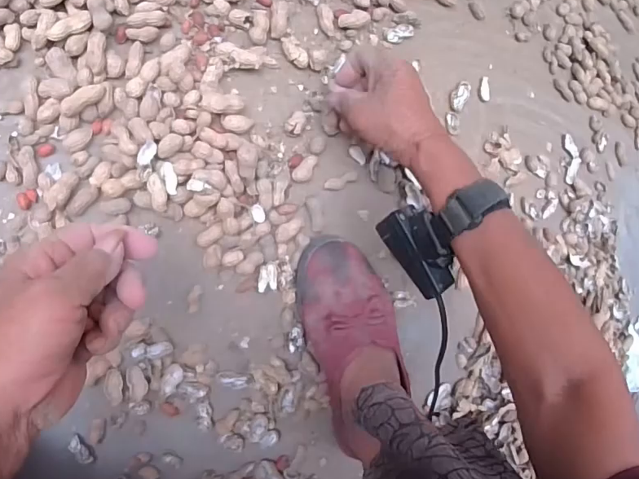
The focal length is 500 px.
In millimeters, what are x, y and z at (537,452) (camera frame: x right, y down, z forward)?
(150, 129, 287)

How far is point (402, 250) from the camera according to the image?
380mm

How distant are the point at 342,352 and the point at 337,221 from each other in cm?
12.7

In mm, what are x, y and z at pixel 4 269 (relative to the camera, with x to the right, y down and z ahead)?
(-154, 11, 213)

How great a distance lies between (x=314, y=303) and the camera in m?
0.449

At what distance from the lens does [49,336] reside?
0.190 meters

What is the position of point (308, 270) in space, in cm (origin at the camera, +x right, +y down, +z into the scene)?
(-1.0, 2.8, 45.8)

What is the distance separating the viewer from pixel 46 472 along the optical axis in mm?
393

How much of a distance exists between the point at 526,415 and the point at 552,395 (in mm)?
27

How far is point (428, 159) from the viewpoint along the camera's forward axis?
0.357 m

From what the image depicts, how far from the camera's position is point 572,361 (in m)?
0.284

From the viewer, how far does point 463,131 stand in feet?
1.768

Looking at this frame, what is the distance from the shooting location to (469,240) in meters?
0.341

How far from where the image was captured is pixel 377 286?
0.480 metres

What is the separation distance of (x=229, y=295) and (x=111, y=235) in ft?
0.745
